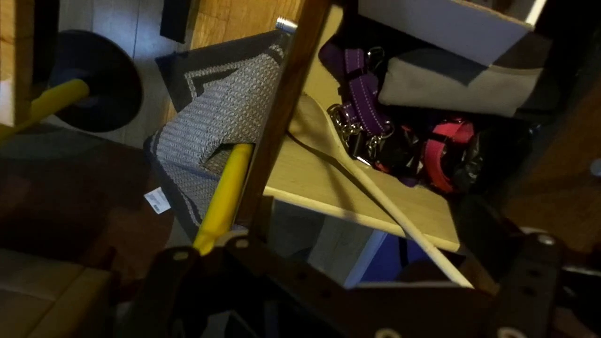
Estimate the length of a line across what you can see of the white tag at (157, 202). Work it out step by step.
Physical size ≈ 10.3 cm
Opposite edges: (151, 191), (163, 212)
Size in pixels = √((163 - 151)² + (212 - 191)²) = 24 px
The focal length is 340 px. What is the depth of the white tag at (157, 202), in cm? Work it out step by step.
Depth = focal length · physical size / size in pixels = 340 · 10.3 / 24 = 145.9 cm
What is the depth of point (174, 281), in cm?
9.6
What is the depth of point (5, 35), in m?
0.352
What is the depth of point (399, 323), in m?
0.075
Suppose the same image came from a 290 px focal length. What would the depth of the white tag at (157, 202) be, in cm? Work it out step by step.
Depth = focal length · physical size / size in pixels = 290 · 10.3 / 24 = 124.5 cm
